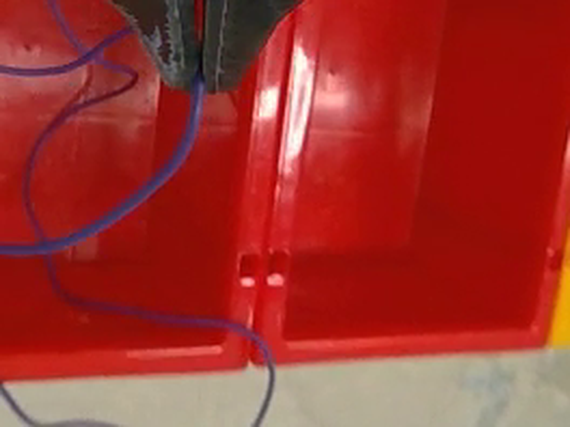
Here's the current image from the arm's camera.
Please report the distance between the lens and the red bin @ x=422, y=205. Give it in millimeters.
Maybe 370 millimetres.
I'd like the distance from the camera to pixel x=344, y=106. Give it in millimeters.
Depth: 347 millimetres.
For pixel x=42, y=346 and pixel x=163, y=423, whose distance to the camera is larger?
Pixel x=163, y=423 is farther.
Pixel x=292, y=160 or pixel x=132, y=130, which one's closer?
Pixel x=292, y=160 sits closer.
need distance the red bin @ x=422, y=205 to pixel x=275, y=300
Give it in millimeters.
125 millimetres or so.
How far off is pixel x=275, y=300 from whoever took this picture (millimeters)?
Roughly 265 millimetres from the viewpoint.
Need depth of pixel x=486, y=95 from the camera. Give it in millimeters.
Looks like 332 millimetres.
